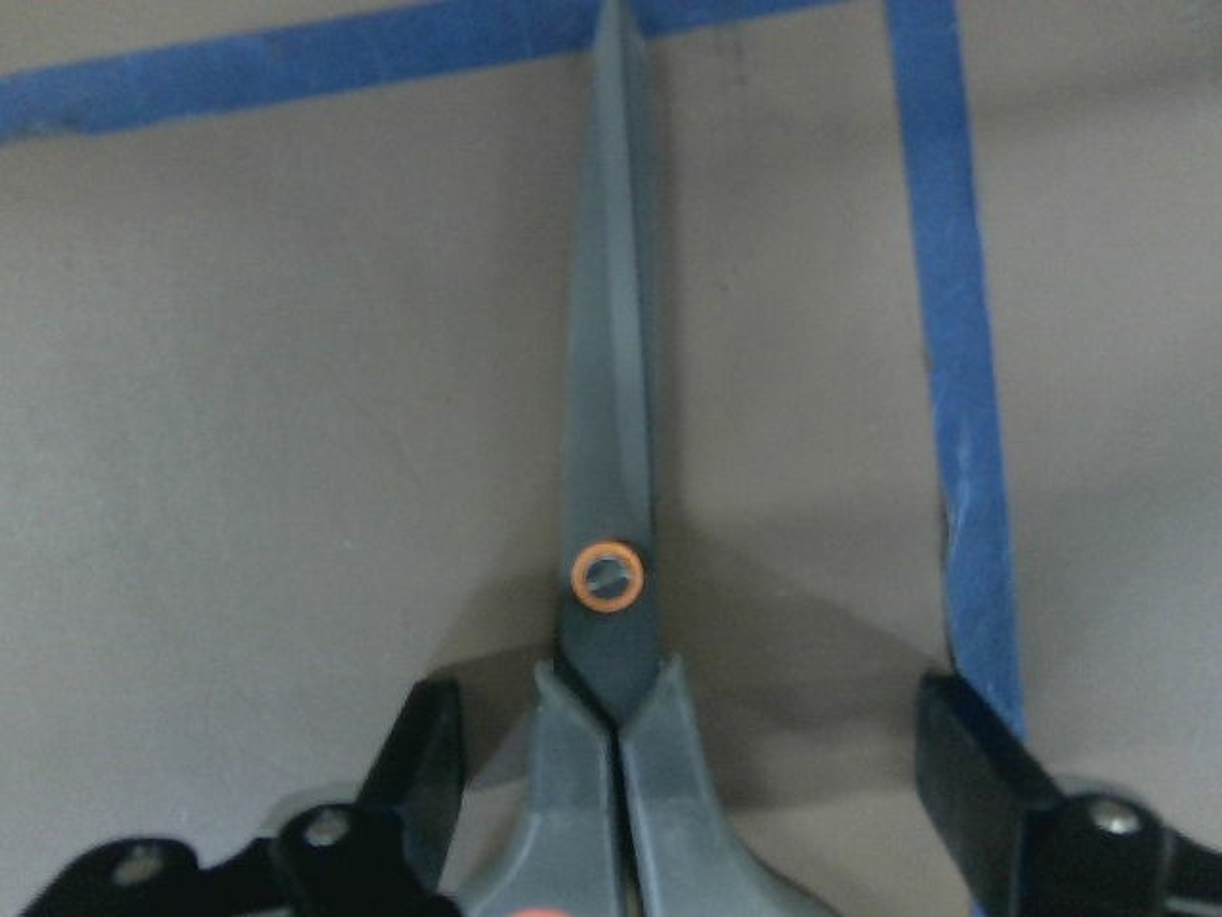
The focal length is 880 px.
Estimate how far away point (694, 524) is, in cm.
14.2
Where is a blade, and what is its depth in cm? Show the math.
Position in the image: (608, 650)
Opposite edges: (569, 361), (650, 361)
Apparent size = 650 - 569 = 81 px
Physical size ≈ 1.2 cm
Distance from the camera = focal length × physical size / apparent size = 880 × 1.2 / 81 = 13.0 cm
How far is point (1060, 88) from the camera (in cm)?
13.3
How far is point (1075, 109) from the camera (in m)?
0.13
